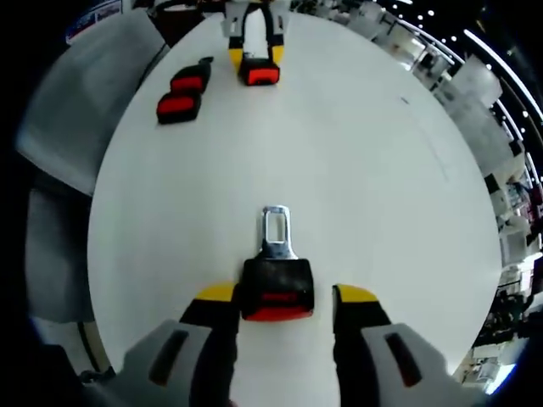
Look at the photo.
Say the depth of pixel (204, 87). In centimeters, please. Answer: approximately 18.7 cm
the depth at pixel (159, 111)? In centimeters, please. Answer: approximately 14.9 cm
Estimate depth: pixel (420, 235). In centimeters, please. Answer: approximately 17.7 cm
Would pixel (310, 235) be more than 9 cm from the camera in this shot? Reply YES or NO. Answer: YES
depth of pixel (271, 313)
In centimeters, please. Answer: approximately 10.3 cm
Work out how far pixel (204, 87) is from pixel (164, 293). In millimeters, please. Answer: approximately 243 mm
